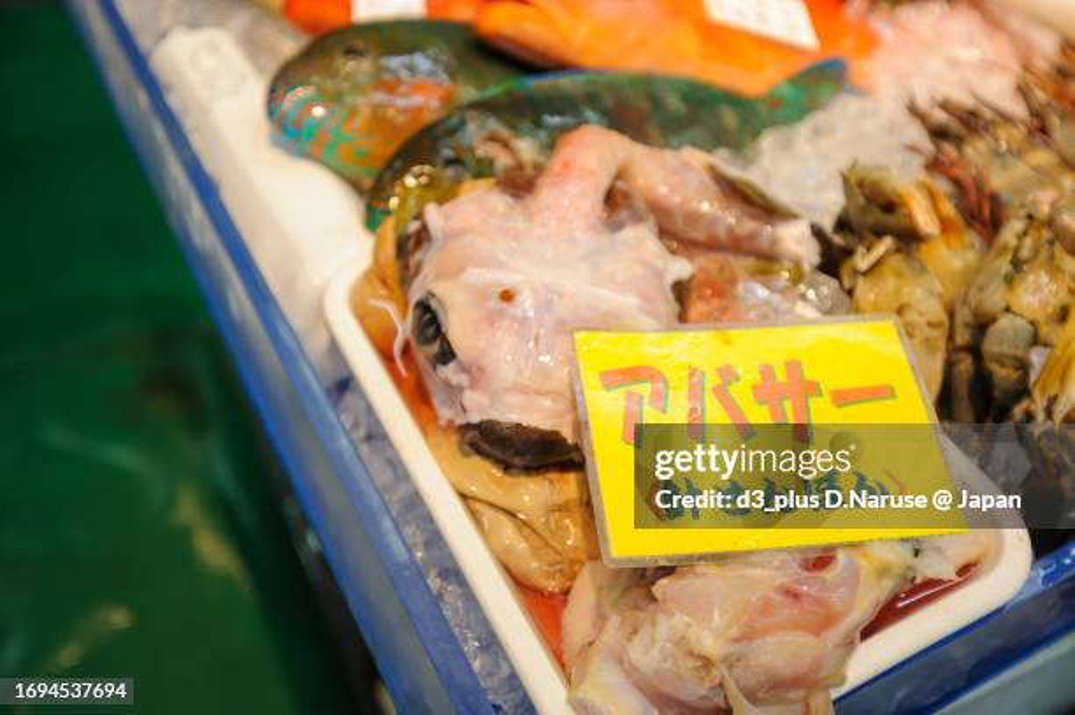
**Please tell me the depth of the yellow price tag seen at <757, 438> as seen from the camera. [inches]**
22.3 in.

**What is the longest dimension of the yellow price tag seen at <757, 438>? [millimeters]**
It comes to about 135 mm.

